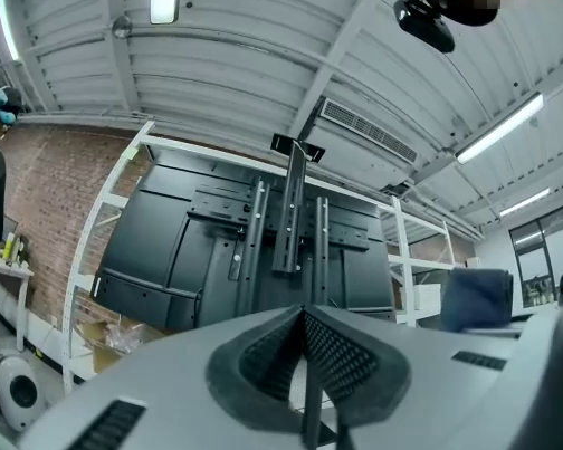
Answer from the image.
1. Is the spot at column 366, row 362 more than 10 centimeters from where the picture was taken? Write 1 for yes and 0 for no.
0
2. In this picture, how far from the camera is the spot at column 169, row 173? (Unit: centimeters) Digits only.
63.6
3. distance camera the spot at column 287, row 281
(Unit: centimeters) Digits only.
53.2
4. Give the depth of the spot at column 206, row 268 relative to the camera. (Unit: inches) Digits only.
20.5
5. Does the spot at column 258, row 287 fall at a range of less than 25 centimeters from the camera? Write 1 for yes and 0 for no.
0
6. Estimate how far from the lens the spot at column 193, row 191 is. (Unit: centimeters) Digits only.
62.9
